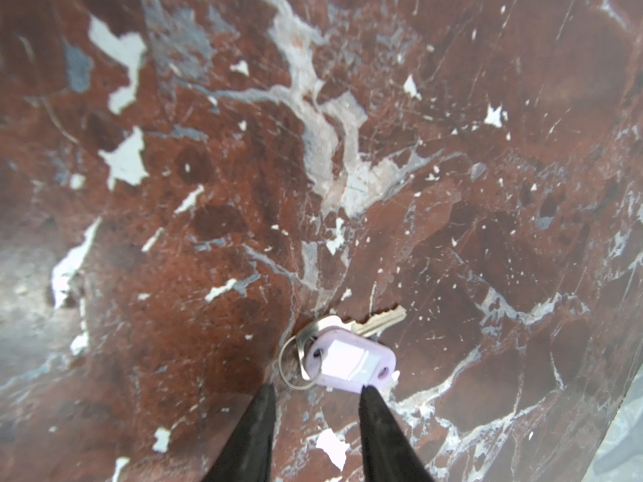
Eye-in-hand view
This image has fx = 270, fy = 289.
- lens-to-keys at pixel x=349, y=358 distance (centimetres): 10.9
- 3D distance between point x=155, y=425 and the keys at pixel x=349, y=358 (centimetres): 7.0
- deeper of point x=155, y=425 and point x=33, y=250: point x=155, y=425
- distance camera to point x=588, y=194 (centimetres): 17.8
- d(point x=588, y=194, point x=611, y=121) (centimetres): 4.1
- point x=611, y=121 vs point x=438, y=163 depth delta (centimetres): 5.6
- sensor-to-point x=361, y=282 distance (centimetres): 11.0
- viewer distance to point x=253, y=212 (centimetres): 8.5
